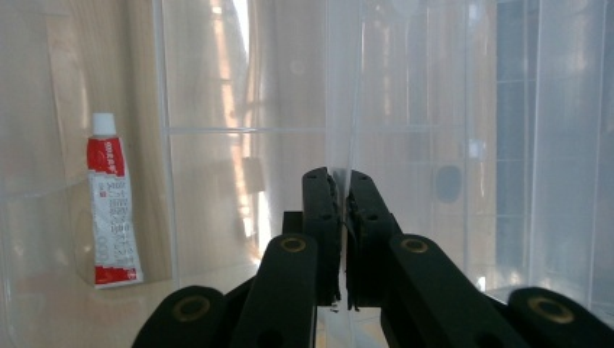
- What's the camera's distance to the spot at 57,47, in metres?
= 0.227
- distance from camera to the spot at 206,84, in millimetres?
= 266
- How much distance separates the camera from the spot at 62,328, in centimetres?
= 22.9
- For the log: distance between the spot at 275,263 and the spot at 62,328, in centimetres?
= 25.4
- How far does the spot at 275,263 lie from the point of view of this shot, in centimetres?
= 6.7
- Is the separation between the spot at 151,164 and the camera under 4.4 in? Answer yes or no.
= no
